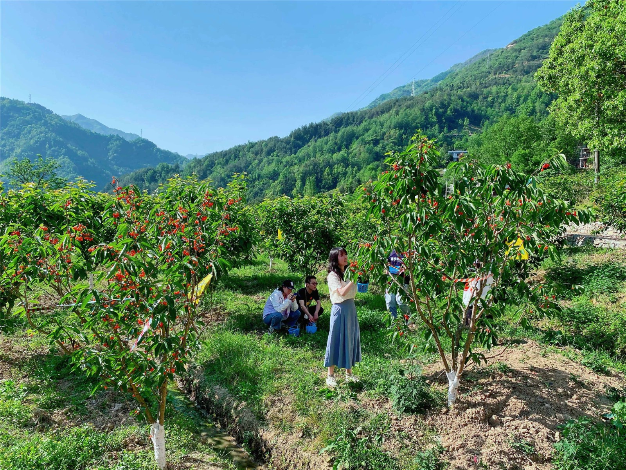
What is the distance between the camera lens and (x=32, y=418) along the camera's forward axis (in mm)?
3662

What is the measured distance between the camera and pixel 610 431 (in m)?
2.96

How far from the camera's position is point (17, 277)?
9.64 ft

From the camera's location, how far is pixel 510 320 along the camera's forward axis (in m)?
6.20

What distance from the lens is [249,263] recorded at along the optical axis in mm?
8508

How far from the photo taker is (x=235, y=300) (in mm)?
7844

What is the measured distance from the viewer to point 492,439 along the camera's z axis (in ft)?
10.2

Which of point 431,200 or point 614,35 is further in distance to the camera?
point 614,35

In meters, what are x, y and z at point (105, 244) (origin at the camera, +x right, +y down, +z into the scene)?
(-1.61, 0.07, 2.58)

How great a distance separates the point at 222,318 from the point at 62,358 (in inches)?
106

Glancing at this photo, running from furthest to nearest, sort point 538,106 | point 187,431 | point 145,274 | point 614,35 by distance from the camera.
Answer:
point 538,106 > point 614,35 > point 187,431 > point 145,274

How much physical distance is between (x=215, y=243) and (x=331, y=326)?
6.17ft

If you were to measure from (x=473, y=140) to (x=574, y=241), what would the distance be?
2472 inches

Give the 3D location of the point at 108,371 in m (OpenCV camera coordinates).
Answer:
(-1.72, 1.15, 2.80)

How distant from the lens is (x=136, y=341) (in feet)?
8.07

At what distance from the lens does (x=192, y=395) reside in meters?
4.91

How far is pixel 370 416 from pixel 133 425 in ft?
8.67

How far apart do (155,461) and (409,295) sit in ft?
9.59

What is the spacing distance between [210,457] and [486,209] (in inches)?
147

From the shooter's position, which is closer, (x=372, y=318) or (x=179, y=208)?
(x=179, y=208)

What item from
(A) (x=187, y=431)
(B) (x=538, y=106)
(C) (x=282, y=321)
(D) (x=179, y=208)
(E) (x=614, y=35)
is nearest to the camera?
(D) (x=179, y=208)

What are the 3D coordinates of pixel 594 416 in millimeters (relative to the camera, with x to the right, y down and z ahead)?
(2757, 1770, 3258)

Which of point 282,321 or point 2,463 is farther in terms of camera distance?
point 282,321
